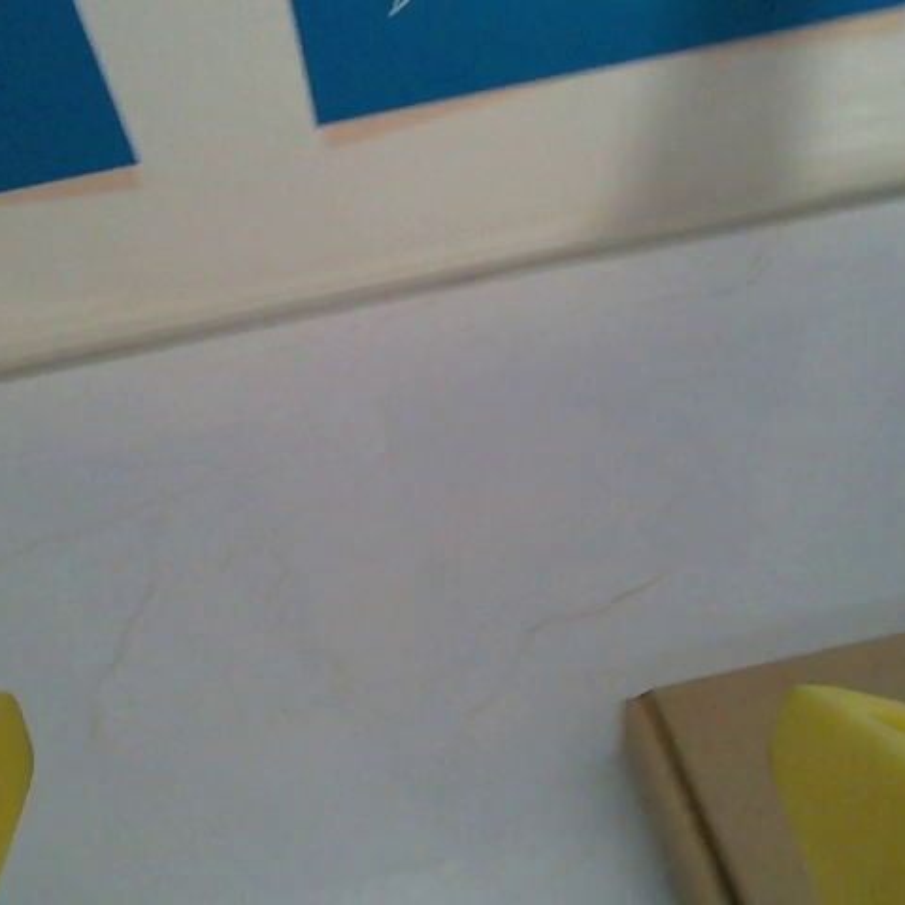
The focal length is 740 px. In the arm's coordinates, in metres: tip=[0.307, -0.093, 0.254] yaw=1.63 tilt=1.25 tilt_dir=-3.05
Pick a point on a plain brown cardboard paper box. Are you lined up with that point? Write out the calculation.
Plain brown cardboard paper box: pixel (696, 734)
Where the gripper would land if lowered vertically: below the image
Error right in the image ≈ 0.089 m
Error up in the image ≈ 0.079 m
Image right, in the arm's axes = (cos(yaw), sin(yaw)) = (cos(1.63), sin(1.63)) = (-0.059, 0.998)
Image up, in the arm's axes = (-sin(yaw), cos(yaw)) = (-0.998, -0.059)
Move = error right × image right + error up × image up = 0.089 × (-0.059, 0.998) + 0.079 × (-0.998, -0.059) = (-0.084, 0.084) m
New position = tip + move = (0.307, -0.093) + (-0.084, 0.084) = (0.223, -0.009) m
Length of the move = √((-0.084)² + 0.084²) = 0.119 m
Lined up (within 0.02 m)? 0.119 ≥ 0.02, so no
